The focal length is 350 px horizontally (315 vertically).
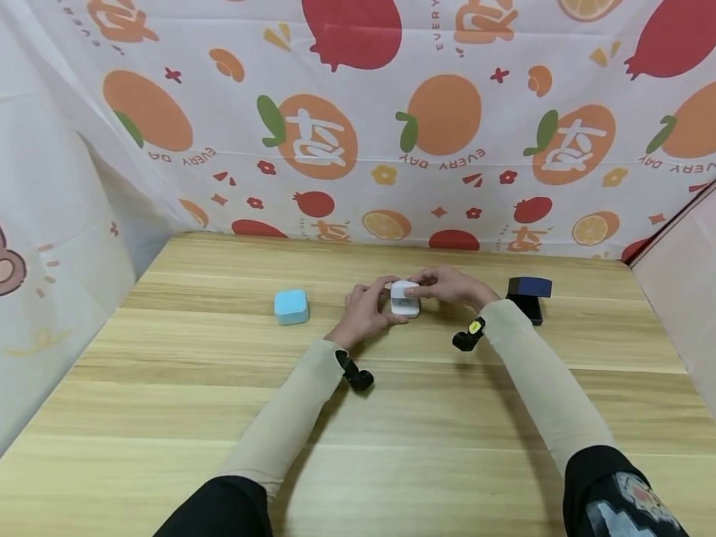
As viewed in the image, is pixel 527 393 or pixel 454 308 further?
pixel 454 308

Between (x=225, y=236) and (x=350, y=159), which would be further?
(x=225, y=236)

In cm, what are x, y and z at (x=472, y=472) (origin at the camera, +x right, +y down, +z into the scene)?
(15.4, 30.9, 46.1)

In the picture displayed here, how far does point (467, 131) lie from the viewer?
1.697ft

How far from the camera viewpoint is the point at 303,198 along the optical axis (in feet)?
2.229

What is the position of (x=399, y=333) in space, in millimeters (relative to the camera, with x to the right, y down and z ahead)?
(73, 128, 620)

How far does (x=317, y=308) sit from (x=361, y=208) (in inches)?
8.89

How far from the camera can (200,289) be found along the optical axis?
0.713m

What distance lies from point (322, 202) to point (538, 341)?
0.464 m

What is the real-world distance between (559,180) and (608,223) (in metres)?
0.193

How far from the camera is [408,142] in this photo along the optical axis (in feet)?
1.790

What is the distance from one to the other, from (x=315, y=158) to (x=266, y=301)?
299 millimetres

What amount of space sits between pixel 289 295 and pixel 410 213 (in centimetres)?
28.0

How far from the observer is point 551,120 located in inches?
19.10

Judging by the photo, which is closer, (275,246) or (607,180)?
(607,180)

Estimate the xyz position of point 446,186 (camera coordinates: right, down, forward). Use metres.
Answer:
(0.158, -0.163, 0.610)

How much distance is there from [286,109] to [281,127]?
3.2cm

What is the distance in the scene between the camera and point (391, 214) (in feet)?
2.267

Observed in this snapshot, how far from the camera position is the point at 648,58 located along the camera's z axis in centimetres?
40.9

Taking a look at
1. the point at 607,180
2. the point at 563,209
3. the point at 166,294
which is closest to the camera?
the point at 607,180

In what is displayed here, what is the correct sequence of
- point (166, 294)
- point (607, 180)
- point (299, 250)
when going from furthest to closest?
point (299, 250) → point (166, 294) → point (607, 180)

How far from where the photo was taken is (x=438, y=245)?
0.760 m

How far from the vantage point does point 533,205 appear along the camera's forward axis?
63.4cm
